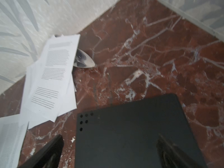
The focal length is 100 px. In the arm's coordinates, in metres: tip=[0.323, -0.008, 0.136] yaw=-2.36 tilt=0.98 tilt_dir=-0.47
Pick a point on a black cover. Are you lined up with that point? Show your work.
Black cover: pixel (130, 116)
Spot straight below the gripper: (133, 135)
Error right in the image ~ -0.002 m
Error up in the image ~ 0.037 m
Image right, in the arm's axes = (cos(yaw), sin(yaw)) = (cos(-2.36), sin(-2.36)) = (-0.710, -0.704)
Image up, in the arm's axes = (-sin(yaw), cos(yaw)) = (0.704, -0.710)
Move = error right * image right + error up * image up = -0.002 * (-0.710, -0.704) + 0.037 * (0.704, -0.710) = (0.027, -0.025) m
Target = tip + move = (0.323, -0.008) + (0.027, -0.025) = (0.350, -0.033) m
Length of the move = sqrt(0.027**2 + (-0.025)**2) = 0.037 m
Lined up (within 0.02 m)? 0.037 >= 0.02, so no
